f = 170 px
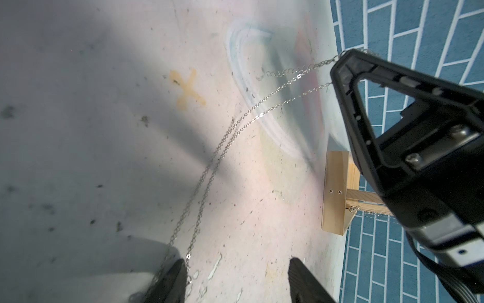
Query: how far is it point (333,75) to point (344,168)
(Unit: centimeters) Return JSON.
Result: {"estimate_cm": 28.5}
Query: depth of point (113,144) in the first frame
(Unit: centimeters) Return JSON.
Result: {"estimate_cm": 6.7}
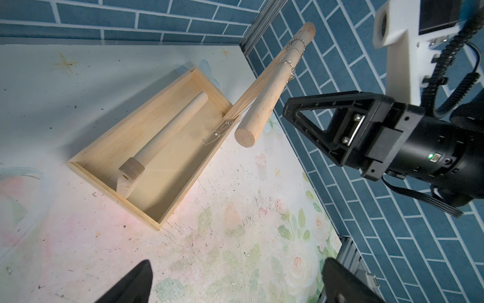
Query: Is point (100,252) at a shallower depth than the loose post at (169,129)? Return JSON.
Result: {"estimate": false}
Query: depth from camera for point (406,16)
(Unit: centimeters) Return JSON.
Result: {"estimate_cm": 15.0}
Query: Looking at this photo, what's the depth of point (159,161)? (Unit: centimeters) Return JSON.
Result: {"estimate_cm": 32.4}
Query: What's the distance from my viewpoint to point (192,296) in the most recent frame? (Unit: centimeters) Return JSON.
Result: {"estimate_cm": 28.5}
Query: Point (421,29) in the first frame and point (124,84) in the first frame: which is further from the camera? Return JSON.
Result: {"estimate": "point (421,29) in the first frame"}
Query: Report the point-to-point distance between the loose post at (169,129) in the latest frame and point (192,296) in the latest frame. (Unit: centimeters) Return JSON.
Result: {"estimate_cm": 27.0}
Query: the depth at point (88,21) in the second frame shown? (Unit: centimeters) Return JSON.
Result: {"estimate_cm": 31.9}
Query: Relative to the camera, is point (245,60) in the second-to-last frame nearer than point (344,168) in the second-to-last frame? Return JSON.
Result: {"estimate": true}
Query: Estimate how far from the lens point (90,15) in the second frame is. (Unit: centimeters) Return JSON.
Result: {"estimate_cm": 31.3}
